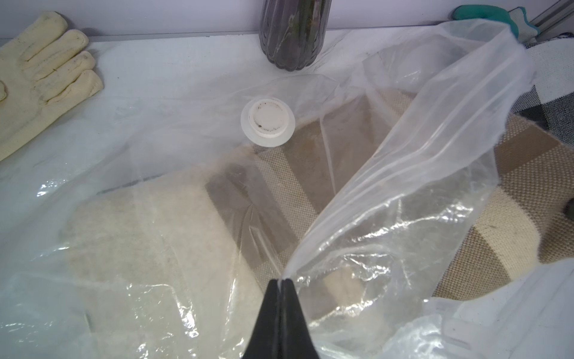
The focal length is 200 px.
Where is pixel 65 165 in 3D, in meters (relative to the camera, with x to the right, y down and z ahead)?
(-0.289, -0.013, 0.264)

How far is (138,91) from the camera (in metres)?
0.297

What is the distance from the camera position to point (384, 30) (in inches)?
15.13

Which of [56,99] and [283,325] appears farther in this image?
[56,99]

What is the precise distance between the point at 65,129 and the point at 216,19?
0.267 m

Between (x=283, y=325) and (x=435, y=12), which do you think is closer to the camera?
(x=283, y=325)

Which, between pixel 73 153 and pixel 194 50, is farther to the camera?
pixel 194 50

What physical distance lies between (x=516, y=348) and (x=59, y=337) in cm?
59.1

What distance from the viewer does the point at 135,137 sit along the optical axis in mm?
283

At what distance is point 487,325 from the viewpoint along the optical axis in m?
0.295

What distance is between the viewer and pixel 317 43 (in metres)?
0.301

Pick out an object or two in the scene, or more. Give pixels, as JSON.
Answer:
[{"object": "vacuum bag", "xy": [148, 304]}]

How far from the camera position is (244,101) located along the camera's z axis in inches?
12.42

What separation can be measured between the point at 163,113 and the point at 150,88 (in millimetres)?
44

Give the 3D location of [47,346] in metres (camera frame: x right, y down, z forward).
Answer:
(-0.249, 0.168, 0.210)

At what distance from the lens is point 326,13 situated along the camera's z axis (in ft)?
0.890

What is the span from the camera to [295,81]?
335mm

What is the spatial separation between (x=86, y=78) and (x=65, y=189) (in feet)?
0.480
